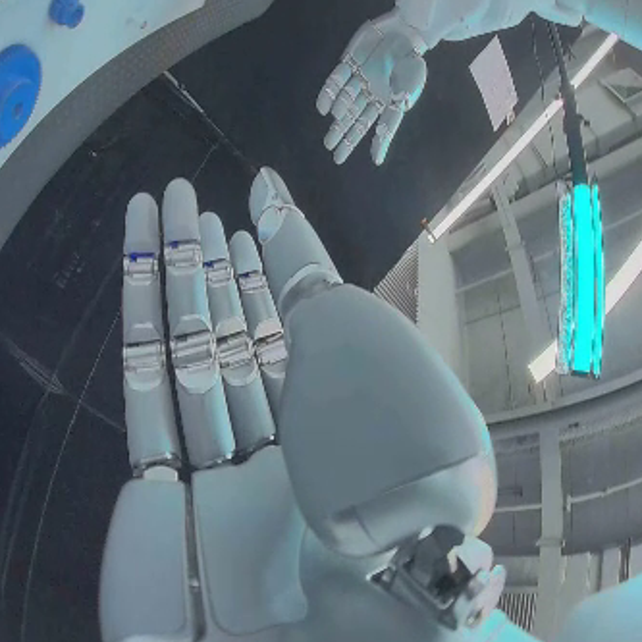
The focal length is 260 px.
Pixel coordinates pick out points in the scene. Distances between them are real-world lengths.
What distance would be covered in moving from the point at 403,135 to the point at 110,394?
1.324 m

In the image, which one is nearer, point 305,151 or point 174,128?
point 174,128

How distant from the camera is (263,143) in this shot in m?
0.956

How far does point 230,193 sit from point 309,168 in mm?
356

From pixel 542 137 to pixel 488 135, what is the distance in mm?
2298

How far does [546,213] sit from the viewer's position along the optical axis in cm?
215.7

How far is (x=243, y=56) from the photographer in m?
0.741

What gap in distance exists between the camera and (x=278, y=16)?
2.192 ft

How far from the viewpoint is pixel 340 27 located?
71.4cm

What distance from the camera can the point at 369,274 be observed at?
4.637ft

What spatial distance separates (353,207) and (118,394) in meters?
1.108

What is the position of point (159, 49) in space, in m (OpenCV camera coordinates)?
(-0.233, -0.297, 0.240)

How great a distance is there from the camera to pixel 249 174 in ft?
3.213

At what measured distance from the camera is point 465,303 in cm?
294.2

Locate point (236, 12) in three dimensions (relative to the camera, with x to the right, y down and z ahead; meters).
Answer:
(-0.184, -0.509, 0.369)

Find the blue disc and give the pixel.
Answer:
(6, 95)

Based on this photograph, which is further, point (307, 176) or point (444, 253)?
point (444, 253)

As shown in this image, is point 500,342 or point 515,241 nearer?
point 515,241
